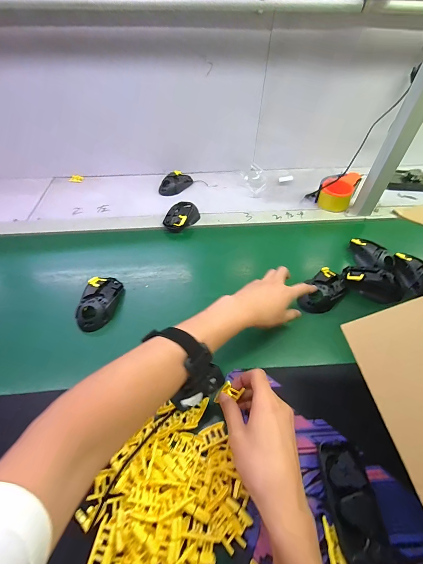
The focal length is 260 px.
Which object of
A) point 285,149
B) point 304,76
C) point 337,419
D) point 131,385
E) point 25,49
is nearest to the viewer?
point 131,385

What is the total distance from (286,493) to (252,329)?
267 mm

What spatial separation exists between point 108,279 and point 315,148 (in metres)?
0.678

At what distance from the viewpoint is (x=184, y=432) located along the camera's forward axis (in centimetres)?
35.7

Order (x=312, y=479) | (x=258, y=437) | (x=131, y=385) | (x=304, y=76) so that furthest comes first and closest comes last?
(x=304, y=76), (x=312, y=479), (x=258, y=437), (x=131, y=385)

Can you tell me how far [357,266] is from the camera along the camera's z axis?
57.3 centimetres

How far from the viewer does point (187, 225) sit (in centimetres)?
66.6

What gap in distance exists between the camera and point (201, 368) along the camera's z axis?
0.303 m

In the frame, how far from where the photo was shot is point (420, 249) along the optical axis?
2.149 feet

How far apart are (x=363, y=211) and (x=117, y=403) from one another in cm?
74.2

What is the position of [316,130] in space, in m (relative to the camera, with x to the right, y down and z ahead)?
(0.295, -0.425, 0.737)

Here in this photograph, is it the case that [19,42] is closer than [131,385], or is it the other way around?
[131,385]

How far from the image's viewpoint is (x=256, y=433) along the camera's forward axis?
0.277 meters

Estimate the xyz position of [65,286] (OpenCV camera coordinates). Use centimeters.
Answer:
(-45.3, 1.5, 81.2)

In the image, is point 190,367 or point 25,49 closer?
point 190,367

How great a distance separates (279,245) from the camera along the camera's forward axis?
756 millimetres

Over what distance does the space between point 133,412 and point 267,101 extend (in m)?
0.830

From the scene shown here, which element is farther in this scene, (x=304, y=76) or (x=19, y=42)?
(x=19, y=42)

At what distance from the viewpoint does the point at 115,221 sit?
70.9cm

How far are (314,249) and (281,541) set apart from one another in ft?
2.135

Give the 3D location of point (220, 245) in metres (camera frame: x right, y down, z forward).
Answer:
(0.026, -0.103, 0.742)

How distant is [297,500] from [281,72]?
0.875m

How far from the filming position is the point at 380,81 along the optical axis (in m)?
0.610
